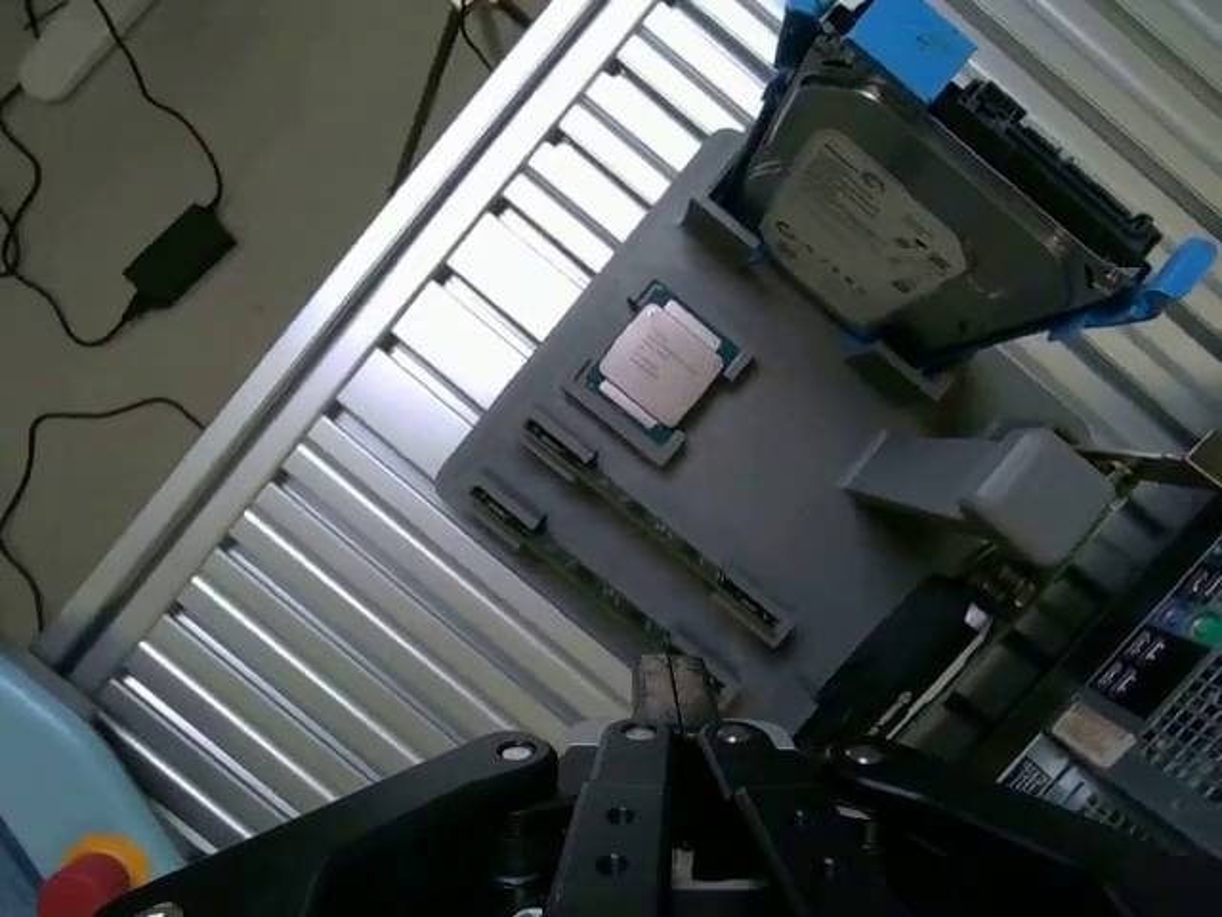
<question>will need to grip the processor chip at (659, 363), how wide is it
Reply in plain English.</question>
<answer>The processor chip at (659, 363): about 4.3 cm.</answer>
